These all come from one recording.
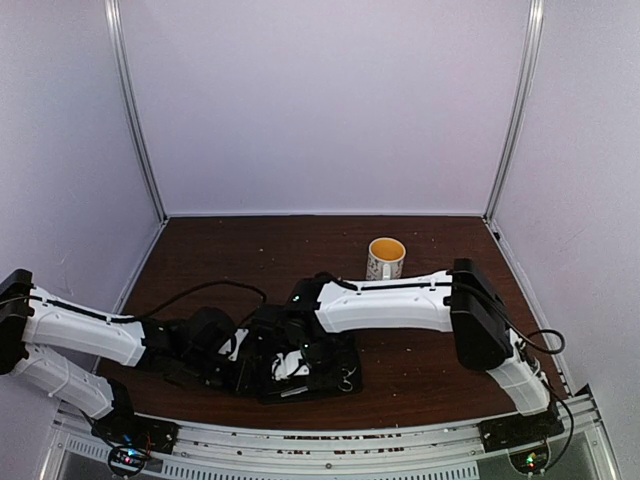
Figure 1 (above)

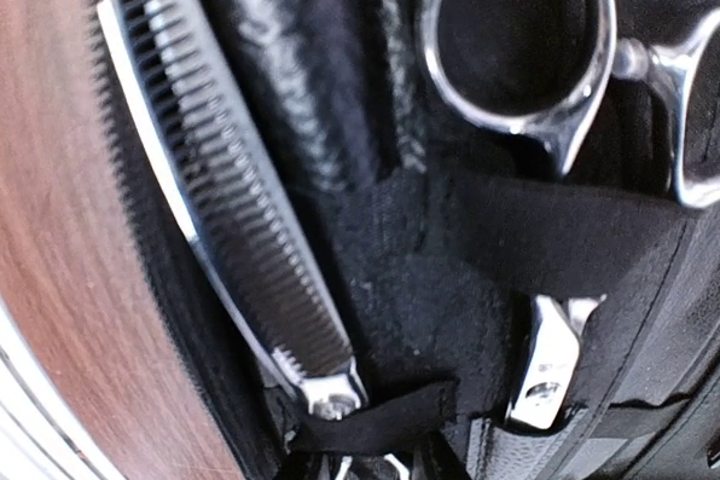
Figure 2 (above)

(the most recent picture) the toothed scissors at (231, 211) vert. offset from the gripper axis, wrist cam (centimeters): up by 7.0
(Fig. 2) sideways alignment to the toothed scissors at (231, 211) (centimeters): left by 1.7
